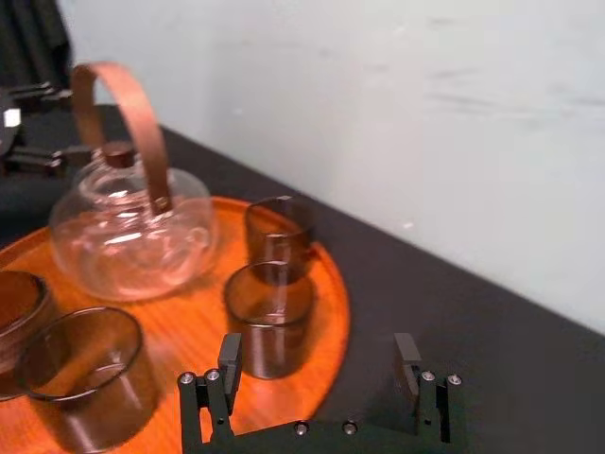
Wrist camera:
Which is the far one, the spot at pixel (170, 248) or the spot at pixel (321, 265)? Answer: The spot at pixel (321, 265).
Which is the far one, the spot at pixel (180, 175) or the spot at pixel (359, 102)? Answer: The spot at pixel (359, 102).
Which is the far one, the spot at pixel (190, 181) or the spot at pixel (31, 330)? Answer: The spot at pixel (190, 181).
For this image, determine the depth of the spot at pixel (429, 93). Measure in centimeters. A rough figure will do. Answer: 36 cm.
how far the spot at pixel (359, 102) from the spot at pixel (31, 330)
Measure in centimeters. A rough figure will do. Answer: 37 cm.
What's the distance between the spot at pixel (429, 93) and the spot at pixel (180, 175), in centimeters? A rough figure will do. Answer: 26 cm.
Give an estimate of the distance between the spot at pixel (170, 248) and the spot at pixel (190, 181). Measure in centimeters. A rough figure will do. Answer: 8 cm.
